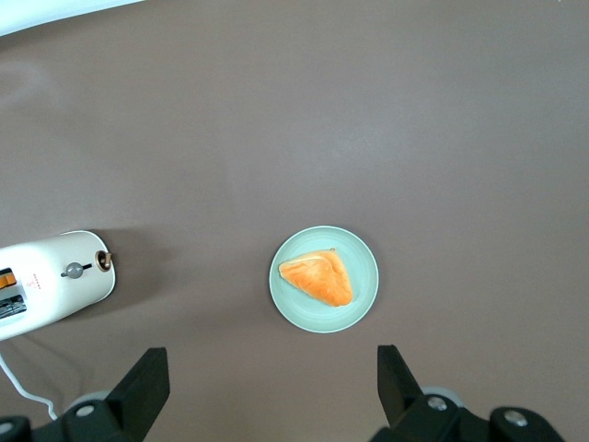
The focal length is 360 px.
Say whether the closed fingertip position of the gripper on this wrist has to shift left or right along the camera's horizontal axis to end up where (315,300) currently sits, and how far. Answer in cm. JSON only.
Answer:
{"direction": "right", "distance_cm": 4.1}

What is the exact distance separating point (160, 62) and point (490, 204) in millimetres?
662

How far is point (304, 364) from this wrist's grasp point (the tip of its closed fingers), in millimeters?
573

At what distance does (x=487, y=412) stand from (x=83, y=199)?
2.887ft

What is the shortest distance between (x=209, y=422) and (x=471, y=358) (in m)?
0.528

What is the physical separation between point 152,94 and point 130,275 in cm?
34.0

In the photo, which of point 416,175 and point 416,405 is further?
point 416,175

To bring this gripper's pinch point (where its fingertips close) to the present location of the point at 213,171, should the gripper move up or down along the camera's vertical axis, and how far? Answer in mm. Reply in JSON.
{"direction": "up", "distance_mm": 146}

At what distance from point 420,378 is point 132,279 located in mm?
587

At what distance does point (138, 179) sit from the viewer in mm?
655

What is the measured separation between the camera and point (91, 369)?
0.685 m

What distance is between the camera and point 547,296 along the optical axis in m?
0.675

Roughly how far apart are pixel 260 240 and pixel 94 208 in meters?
0.317

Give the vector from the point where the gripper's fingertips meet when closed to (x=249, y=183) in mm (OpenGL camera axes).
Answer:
(-80, 123, -501)

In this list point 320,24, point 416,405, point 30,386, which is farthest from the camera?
point 30,386

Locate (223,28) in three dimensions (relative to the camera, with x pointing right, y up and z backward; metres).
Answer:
(-0.136, 0.349, -0.634)

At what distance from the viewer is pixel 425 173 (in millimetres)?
656

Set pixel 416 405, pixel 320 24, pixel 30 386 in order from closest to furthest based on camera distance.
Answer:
pixel 416 405, pixel 320 24, pixel 30 386

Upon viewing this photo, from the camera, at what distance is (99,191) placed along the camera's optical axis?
65.6cm

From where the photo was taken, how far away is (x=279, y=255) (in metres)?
0.651

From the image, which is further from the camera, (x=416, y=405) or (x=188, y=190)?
(x=188, y=190)

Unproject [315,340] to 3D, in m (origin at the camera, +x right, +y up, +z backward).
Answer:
(0.032, -0.227, -0.680)

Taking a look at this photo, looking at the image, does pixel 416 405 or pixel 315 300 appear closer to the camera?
pixel 416 405

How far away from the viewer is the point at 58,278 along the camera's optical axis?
51.6 centimetres

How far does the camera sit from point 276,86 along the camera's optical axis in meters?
0.642

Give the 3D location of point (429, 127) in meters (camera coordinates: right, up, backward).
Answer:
(0.240, 0.173, -0.649)

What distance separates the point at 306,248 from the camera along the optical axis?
2.153 feet
